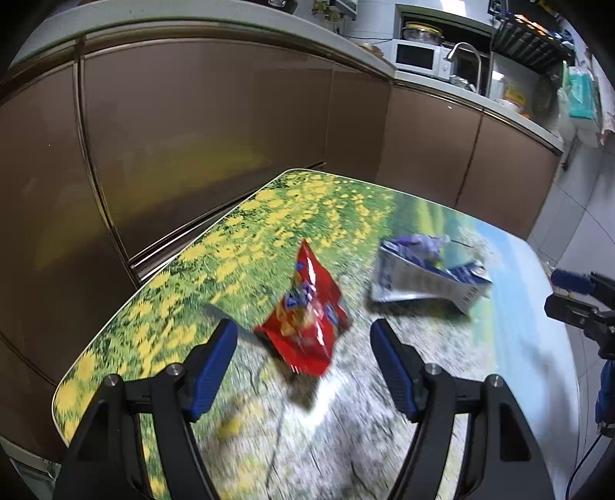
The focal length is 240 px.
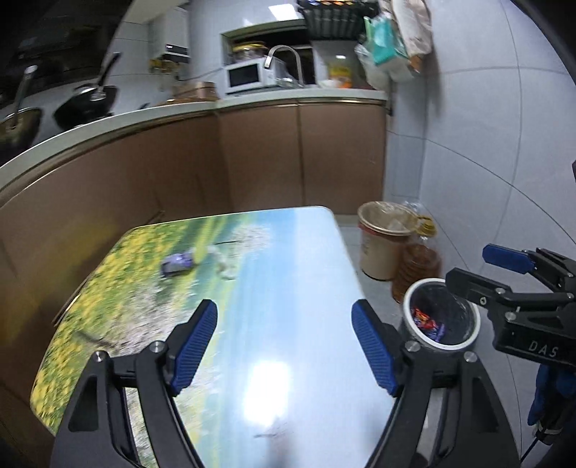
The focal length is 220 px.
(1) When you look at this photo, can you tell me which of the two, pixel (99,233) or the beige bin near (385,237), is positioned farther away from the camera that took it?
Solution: the beige bin near (385,237)
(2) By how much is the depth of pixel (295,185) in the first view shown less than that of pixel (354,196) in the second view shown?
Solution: 769 millimeters
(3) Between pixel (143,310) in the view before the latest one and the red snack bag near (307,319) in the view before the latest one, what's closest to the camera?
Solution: the red snack bag near (307,319) in the view before the latest one
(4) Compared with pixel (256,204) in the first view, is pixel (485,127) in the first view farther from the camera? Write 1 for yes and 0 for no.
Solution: 1
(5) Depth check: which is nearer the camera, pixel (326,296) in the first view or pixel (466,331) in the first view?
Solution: pixel (326,296) in the first view
